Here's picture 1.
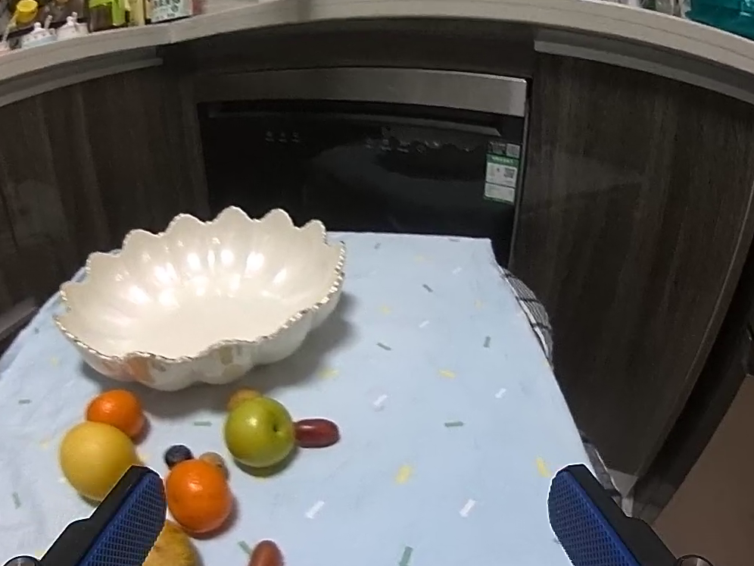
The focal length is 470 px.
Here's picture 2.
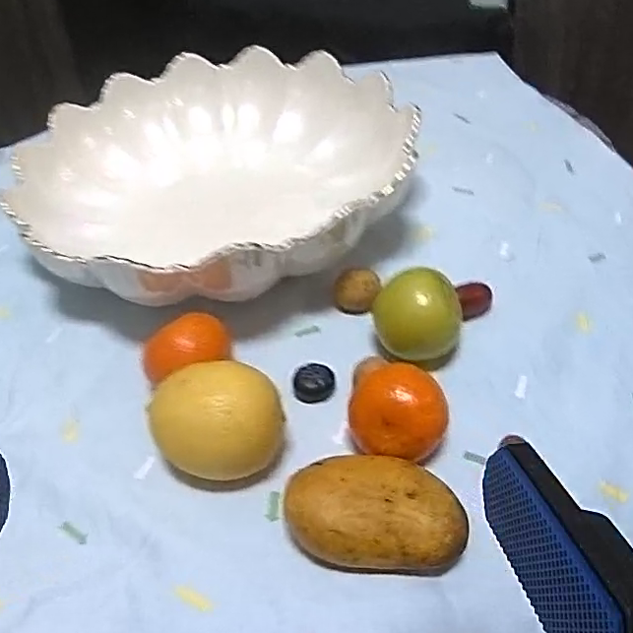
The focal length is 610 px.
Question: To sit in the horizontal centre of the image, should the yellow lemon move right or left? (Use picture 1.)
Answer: right

